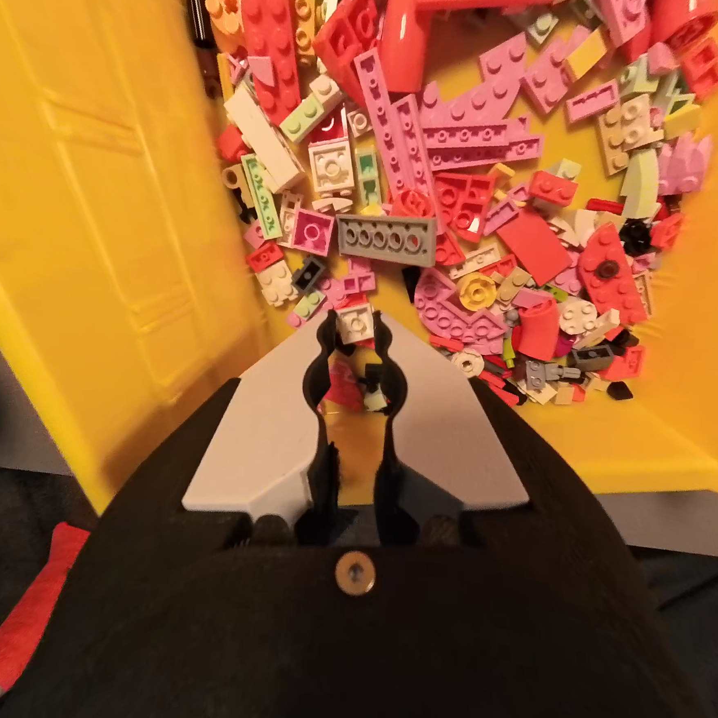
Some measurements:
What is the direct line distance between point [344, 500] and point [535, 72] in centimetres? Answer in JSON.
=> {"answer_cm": 18.2}
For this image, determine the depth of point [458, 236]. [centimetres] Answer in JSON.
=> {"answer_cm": 14.3}
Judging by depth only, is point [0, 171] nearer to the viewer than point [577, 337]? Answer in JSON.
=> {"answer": true}
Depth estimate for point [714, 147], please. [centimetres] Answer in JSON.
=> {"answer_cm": 11.7}
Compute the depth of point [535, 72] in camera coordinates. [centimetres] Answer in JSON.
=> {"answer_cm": 11.2}
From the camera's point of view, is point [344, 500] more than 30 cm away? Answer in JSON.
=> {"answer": false}
